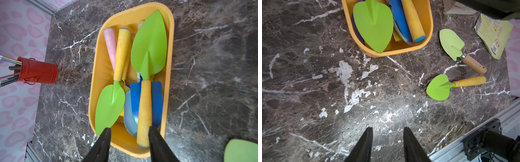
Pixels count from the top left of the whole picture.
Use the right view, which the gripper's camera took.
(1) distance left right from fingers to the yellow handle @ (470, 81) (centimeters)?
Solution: right: 25.6
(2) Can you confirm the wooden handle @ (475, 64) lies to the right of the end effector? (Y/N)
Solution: Y
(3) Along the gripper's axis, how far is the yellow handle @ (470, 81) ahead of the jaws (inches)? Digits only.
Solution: 7.3
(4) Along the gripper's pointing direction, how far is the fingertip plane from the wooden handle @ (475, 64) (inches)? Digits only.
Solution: 8.4
